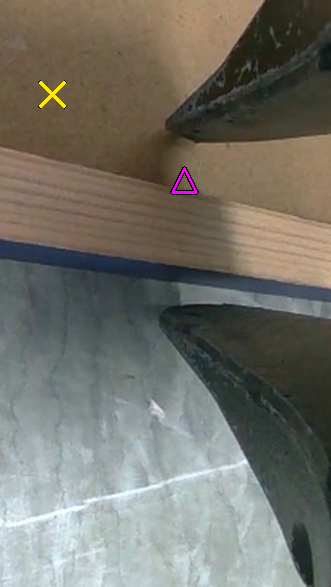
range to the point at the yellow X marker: 13 centimetres.
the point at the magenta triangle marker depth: 15 centimetres.
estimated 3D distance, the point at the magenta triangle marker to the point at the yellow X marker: 4 centimetres.
